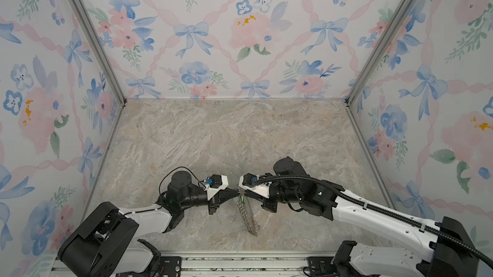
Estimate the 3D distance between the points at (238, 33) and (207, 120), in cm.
41.8
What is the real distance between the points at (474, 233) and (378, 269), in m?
0.320
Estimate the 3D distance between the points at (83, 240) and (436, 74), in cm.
109.7
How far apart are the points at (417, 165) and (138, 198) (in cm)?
101.9
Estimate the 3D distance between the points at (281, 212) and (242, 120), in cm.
45.6
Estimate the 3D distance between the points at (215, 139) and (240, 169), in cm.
18.7
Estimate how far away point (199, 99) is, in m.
1.258
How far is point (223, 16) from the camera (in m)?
0.937
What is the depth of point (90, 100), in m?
0.998
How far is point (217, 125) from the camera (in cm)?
113.5
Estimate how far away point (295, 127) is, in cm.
112.6
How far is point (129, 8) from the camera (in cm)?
90.7
